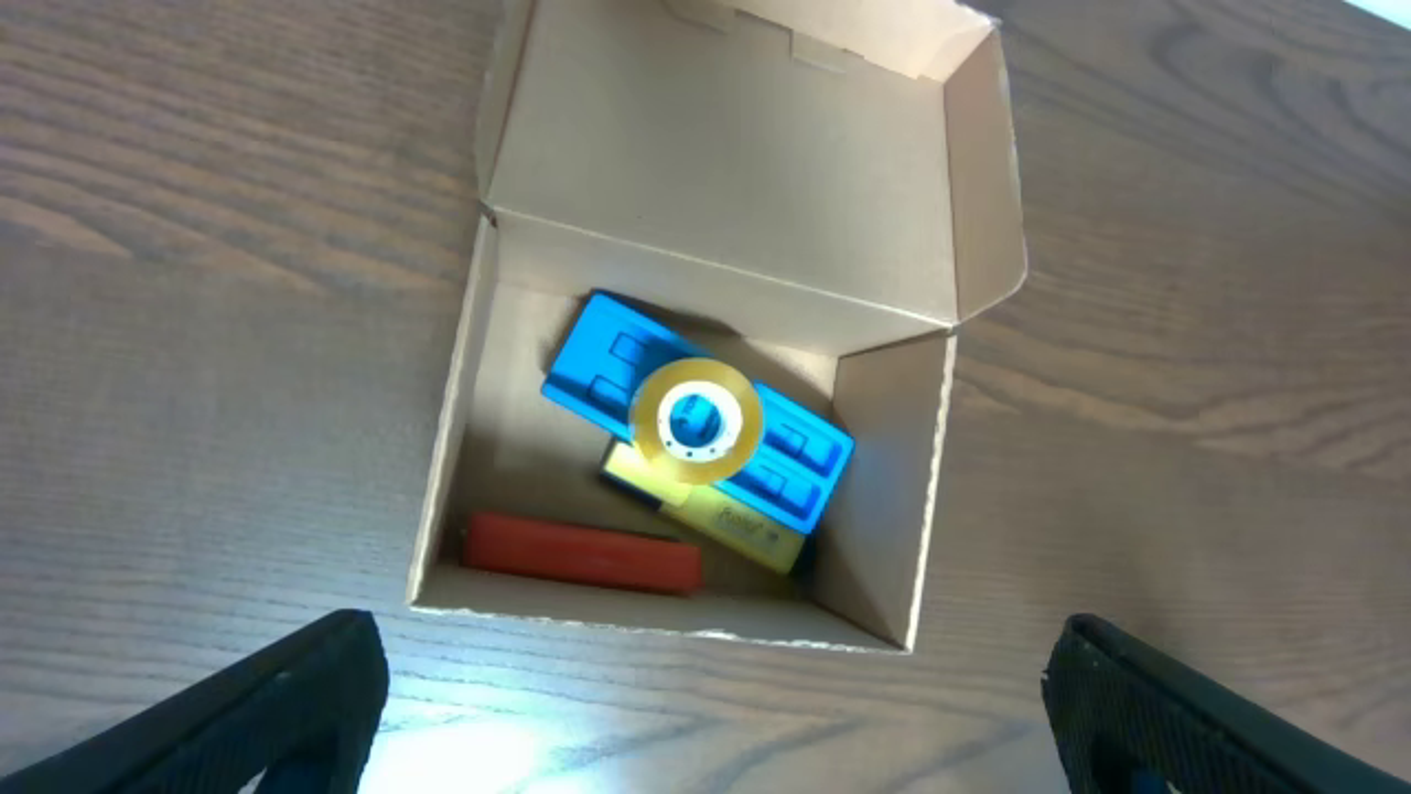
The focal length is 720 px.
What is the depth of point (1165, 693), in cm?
7.4
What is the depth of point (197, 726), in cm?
6.5
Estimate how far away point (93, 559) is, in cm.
28.6
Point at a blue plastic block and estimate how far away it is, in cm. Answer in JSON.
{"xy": [620, 345], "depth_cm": 32.6}
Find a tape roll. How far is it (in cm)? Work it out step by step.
Location: (697, 411)
Edges: (631, 421), (761, 421)
Apparent size = 761 - 631 = 130 px
Real size ≈ 5.5 cm
Depth = focal length × real size / apparent size = 720 × 5.5 / 130 = 30.5 cm
